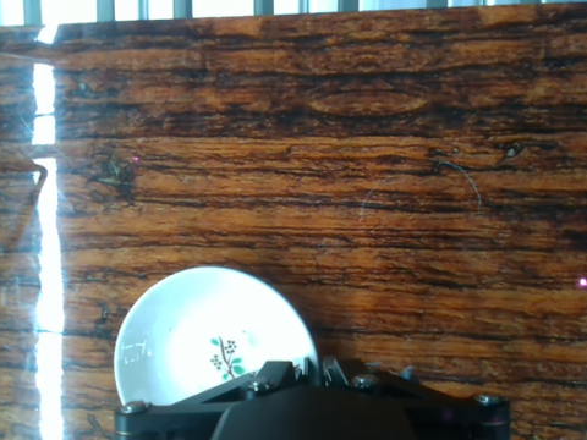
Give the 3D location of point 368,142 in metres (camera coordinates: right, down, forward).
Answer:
(0.036, -0.037, 0.259)

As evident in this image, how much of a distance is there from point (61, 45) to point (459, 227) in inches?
8.54

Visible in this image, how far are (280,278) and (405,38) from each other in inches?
5.08

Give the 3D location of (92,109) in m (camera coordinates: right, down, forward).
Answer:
(-0.102, -0.056, 0.287)

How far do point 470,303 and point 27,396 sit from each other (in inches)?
9.68

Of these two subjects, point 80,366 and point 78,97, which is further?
point 80,366

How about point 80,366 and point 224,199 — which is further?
point 80,366

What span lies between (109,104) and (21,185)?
0.066m

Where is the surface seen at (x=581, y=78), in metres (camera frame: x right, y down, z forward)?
(0.126, -0.062, 0.236)

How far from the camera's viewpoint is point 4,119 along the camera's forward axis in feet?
0.979

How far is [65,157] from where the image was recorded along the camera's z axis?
0.964 ft

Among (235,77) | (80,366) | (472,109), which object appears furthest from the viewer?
(80,366)

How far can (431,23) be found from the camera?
246mm

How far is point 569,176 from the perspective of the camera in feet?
0.794

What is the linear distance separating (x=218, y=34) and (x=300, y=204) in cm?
9.1

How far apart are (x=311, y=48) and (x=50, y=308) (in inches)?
7.70

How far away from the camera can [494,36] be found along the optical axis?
0.791 feet

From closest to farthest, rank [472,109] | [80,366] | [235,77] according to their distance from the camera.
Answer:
[472,109]
[235,77]
[80,366]

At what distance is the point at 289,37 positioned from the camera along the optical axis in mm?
261

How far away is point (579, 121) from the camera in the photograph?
0.238 m

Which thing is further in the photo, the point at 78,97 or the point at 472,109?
the point at 78,97

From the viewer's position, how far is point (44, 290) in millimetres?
307

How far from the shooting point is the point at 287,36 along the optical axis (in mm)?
261
